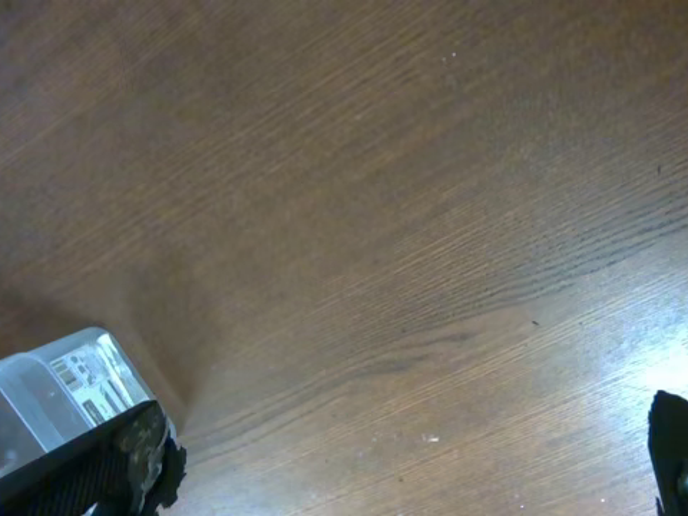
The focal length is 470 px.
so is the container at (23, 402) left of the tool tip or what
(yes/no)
Yes
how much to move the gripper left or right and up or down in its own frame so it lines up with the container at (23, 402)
214 millimetres to the left, 117 millimetres down
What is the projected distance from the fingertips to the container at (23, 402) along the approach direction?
135 millimetres
